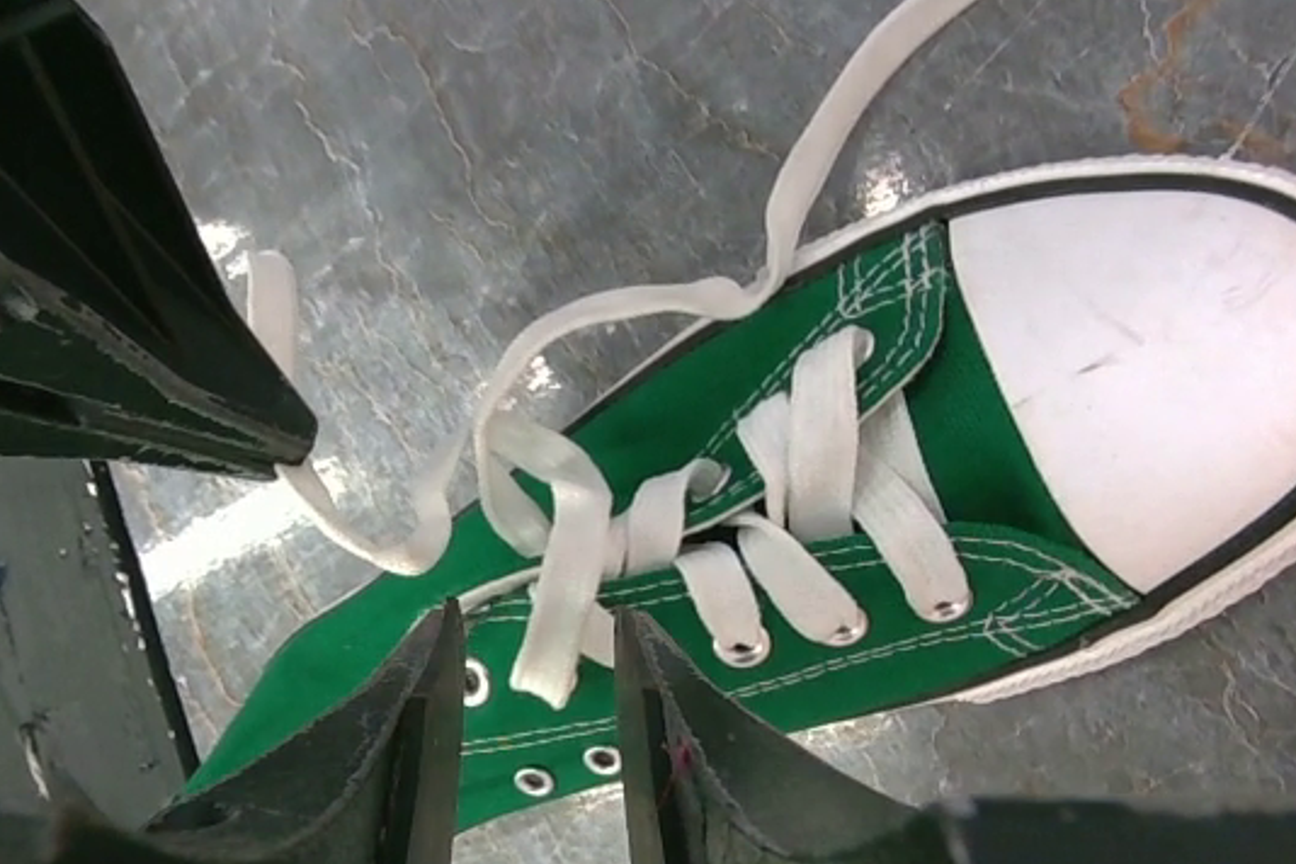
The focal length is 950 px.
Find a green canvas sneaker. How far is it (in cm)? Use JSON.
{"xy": [1001, 430], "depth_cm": 15.4}
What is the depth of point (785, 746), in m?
0.094
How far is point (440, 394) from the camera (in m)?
0.253
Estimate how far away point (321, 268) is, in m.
0.267
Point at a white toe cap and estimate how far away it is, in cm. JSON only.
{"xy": [1151, 321], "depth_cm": 14.6}
